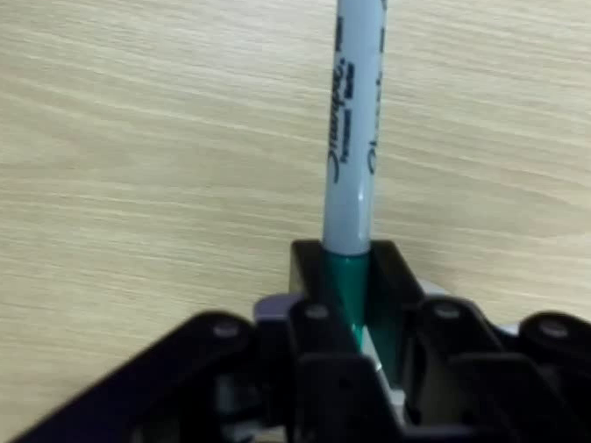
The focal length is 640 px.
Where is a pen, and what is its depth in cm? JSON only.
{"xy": [350, 253], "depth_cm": 15.8}
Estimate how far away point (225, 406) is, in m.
0.121
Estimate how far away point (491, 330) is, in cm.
12.4
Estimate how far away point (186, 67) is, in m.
0.421
